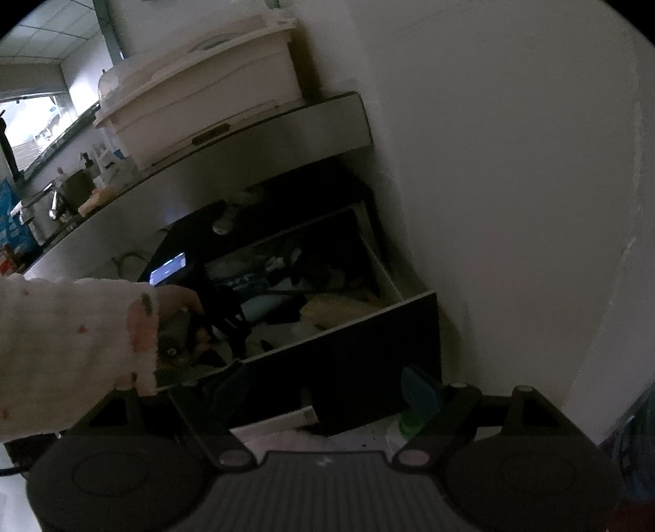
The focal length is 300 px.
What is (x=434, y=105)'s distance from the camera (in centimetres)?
18.2

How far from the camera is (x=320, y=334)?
0.887 ft

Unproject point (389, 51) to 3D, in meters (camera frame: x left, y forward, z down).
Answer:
(-0.055, 0.192, -0.208)

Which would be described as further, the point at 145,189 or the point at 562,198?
the point at 145,189

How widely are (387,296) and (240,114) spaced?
412mm

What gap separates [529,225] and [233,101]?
51.8cm

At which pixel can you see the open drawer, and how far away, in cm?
(396,348), 28.6 cm

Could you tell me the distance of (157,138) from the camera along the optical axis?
0.454m

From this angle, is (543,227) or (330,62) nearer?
(543,227)

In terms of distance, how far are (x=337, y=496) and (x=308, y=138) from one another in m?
0.364

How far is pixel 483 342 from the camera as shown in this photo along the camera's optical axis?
25.6cm

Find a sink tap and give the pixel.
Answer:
(57,201)

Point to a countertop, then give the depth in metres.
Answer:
(254,139), 0.319 metres

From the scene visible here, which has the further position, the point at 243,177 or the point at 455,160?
the point at 243,177

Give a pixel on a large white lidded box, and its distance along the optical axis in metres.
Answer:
(205, 98), 0.430 metres

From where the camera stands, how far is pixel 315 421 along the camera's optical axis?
27.9cm

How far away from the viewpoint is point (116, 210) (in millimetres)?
323

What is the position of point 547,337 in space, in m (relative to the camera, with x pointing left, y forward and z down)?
(-0.144, 0.155, 0.028)

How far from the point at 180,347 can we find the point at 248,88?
45.2 centimetres

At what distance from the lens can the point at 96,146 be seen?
618 millimetres

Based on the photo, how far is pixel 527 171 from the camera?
126 mm

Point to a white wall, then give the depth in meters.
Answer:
(512, 184), 0.144 meters
